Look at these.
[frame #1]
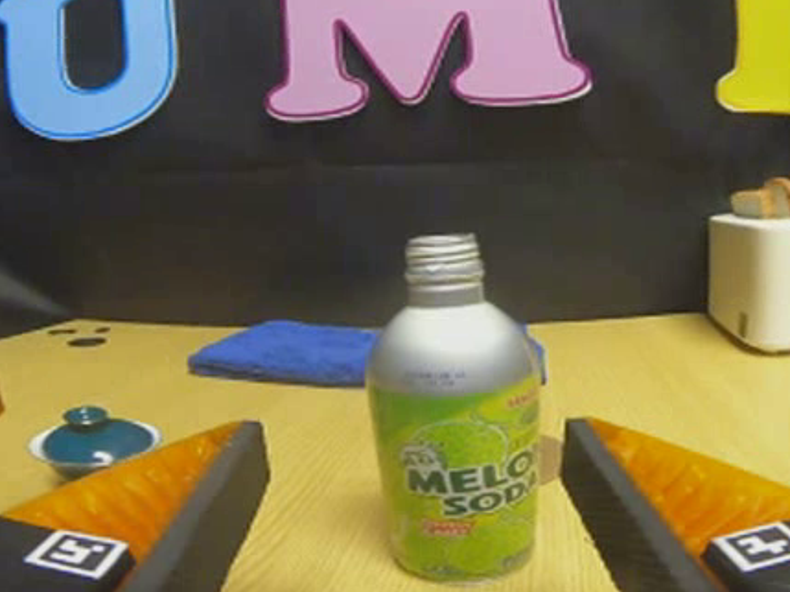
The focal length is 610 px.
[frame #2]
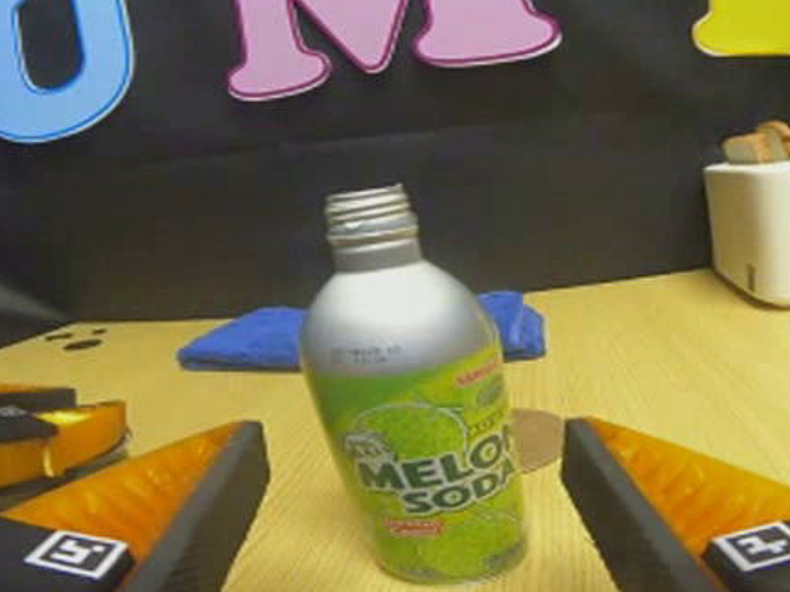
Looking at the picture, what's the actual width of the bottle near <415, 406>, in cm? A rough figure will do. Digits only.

6

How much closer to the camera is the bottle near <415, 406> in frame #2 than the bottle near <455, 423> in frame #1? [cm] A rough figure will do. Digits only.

3

